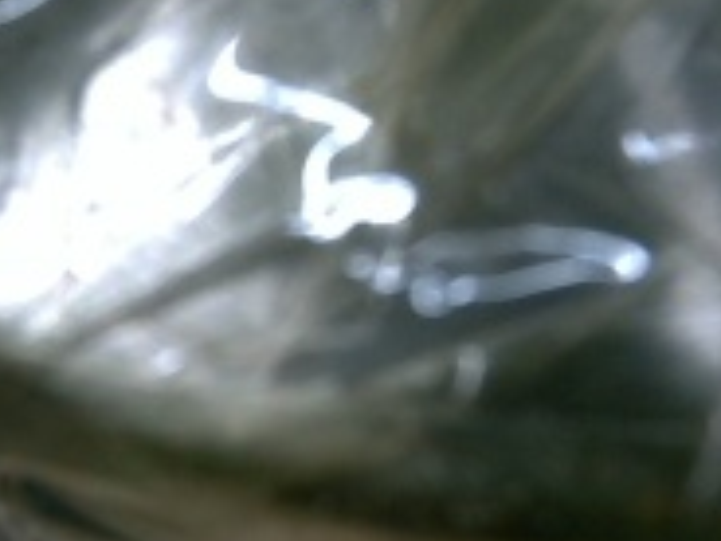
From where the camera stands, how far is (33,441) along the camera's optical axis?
10.0 centimetres

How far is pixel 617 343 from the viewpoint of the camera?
12.2 cm

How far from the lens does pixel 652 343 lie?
122mm

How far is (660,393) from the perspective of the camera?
11.7 cm

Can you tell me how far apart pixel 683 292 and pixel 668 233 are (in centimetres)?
1.2

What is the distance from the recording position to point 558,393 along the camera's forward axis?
0.12m

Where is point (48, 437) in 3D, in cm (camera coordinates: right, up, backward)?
(-3.8, -2.1, -10.0)

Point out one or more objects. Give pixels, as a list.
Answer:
- jar [350,217]

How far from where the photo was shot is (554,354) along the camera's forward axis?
0.12 m

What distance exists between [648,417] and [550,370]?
1.3 cm

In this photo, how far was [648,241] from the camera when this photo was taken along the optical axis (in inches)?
5.39

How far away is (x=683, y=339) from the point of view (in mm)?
123

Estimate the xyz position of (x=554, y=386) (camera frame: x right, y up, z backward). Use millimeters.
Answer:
(24, -15, -117)
